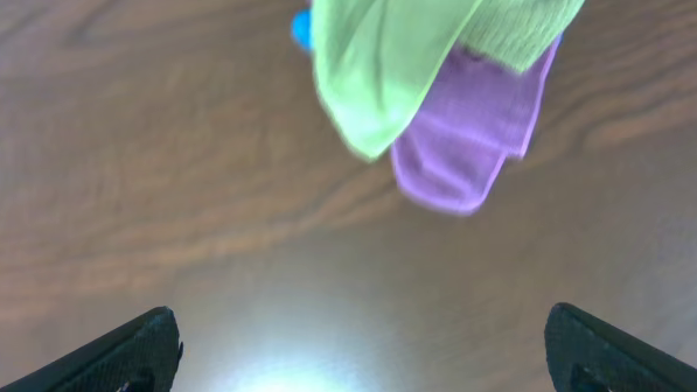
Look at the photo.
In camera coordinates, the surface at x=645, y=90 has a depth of 29.8 centimeters.
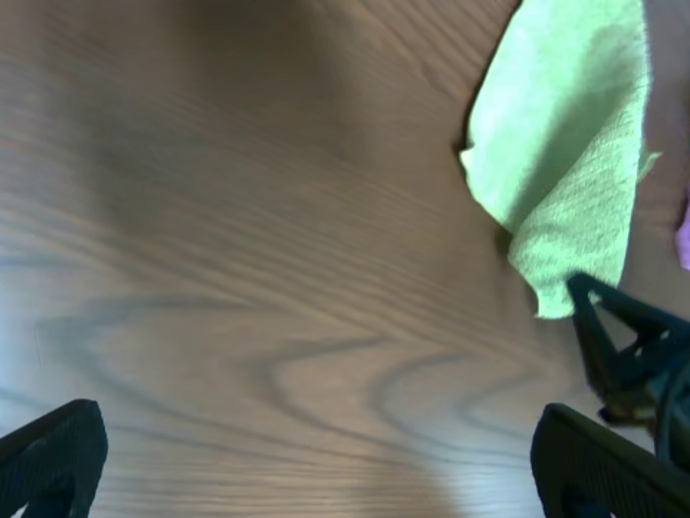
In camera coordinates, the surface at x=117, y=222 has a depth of 22.9 centimeters.
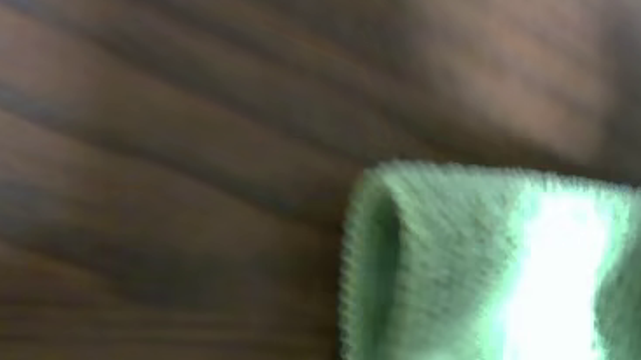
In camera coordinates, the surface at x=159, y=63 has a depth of 9.8 centimeters.
